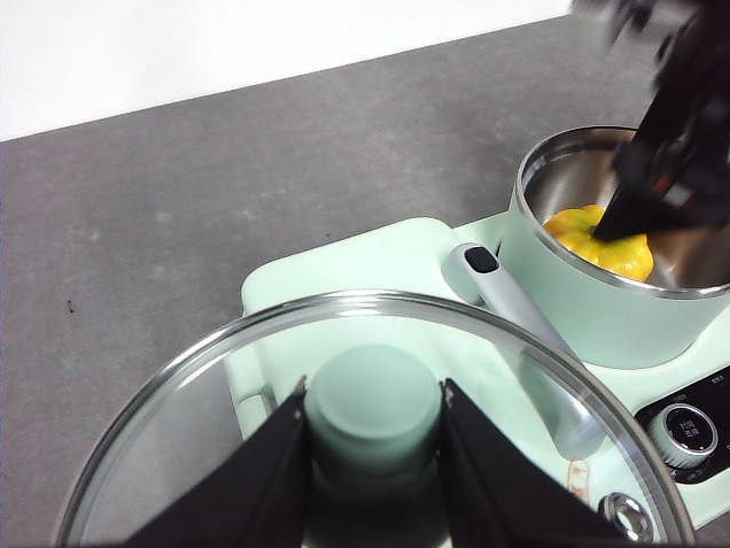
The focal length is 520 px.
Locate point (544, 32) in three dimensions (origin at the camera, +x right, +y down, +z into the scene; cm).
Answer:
(27.0, -36.2, 78.3)

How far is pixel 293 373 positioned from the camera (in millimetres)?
165

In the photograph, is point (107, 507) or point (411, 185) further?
point (411, 185)

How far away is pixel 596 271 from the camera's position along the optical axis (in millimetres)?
297

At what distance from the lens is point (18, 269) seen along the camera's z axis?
482 mm

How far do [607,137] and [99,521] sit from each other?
374mm

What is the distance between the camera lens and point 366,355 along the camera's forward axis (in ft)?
0.380

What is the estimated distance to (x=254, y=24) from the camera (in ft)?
2.076

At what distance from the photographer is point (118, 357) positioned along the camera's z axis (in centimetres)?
42.3

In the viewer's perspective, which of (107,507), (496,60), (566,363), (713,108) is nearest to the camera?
(107,507)

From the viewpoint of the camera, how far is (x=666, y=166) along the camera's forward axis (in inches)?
11.68

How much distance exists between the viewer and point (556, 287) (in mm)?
326

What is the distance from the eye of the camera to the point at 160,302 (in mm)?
459

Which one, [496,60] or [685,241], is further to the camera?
[496,60]

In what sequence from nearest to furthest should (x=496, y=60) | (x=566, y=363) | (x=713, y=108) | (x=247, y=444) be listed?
(x=247, y=444)
(x=566, y=363)
(x=713, y=108)
(x=496, y=60)

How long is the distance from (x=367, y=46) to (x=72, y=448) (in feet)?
1.945

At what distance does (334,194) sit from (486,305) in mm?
270

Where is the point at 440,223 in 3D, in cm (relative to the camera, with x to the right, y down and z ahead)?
(5.8, -3.9, 39.8)

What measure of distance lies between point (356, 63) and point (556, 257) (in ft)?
1.677

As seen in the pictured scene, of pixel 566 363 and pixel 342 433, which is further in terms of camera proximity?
pixel 566 363

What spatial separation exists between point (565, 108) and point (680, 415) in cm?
45.8

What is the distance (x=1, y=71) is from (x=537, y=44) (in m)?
0.679

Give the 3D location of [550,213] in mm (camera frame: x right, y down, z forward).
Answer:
(139, -46, 389)
